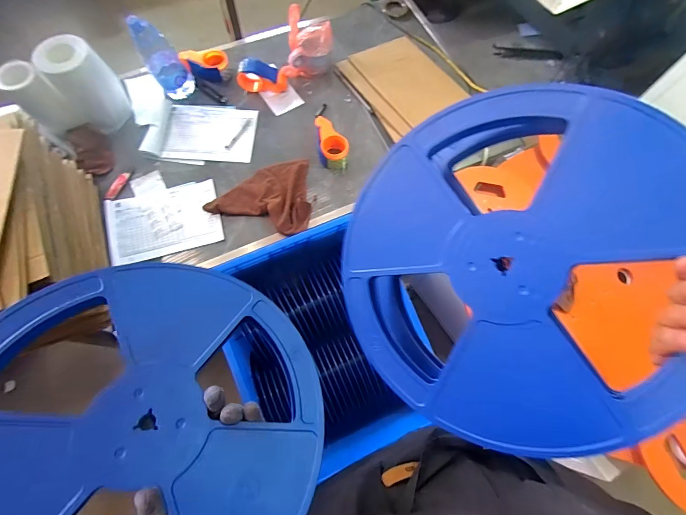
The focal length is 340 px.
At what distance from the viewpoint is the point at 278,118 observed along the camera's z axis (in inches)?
42.81

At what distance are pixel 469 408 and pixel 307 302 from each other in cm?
66.7

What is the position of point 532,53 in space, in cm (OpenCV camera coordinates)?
(101.7, -109.6, 180.8)

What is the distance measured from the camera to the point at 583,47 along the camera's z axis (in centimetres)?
166.2

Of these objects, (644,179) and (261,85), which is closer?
(644,179)

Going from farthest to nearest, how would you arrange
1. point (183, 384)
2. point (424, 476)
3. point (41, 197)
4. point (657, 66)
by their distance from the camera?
1. point (657, 66)
2. point (41, 197)
3. point (424, 476)
4. point (183, 384)

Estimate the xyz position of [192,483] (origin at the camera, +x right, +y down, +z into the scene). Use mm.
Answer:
(-131, 196, 292)

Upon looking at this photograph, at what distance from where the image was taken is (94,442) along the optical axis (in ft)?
0.956

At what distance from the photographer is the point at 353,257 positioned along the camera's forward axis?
1.227ft

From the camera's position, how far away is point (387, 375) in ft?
1.145

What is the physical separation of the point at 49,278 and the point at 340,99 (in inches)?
36.51

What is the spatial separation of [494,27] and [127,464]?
2.337 metres

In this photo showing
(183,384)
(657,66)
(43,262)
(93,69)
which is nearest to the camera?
(183,384)

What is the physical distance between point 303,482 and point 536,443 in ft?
0.702

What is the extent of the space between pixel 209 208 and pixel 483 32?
5.960ft

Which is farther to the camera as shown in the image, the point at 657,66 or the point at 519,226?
the point at 657,66

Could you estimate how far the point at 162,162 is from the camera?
0.997 m

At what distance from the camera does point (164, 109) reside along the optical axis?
1041mm

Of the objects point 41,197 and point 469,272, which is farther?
point 41,197

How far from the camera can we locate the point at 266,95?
110.2 cm

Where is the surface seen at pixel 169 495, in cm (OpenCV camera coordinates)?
(-14.5, 19.9, 28.1)

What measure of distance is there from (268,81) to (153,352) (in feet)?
3.273

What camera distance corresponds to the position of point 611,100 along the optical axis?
0.278 metres
